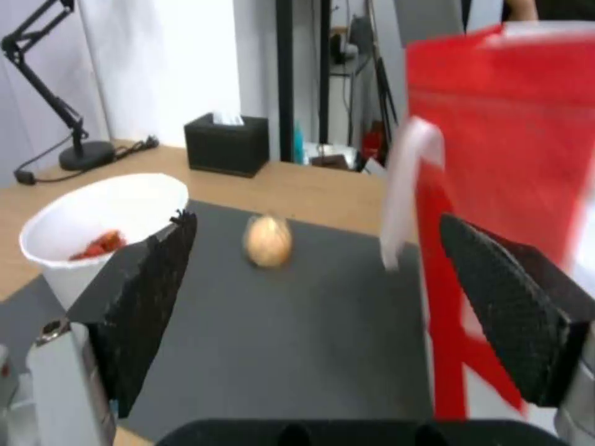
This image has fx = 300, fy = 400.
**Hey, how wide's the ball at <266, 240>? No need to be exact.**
84 millimetres

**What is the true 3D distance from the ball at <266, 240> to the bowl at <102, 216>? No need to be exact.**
311 millimetres

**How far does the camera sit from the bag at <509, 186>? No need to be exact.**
169 millimetres

